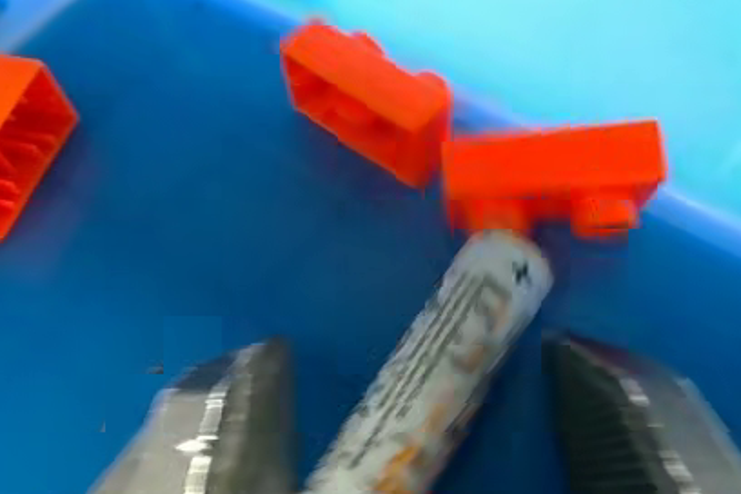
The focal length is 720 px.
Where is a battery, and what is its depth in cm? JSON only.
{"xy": [367, 487], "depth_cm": 8.9}
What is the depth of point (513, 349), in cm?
10.6
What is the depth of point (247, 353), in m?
0.089
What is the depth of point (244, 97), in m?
0.138
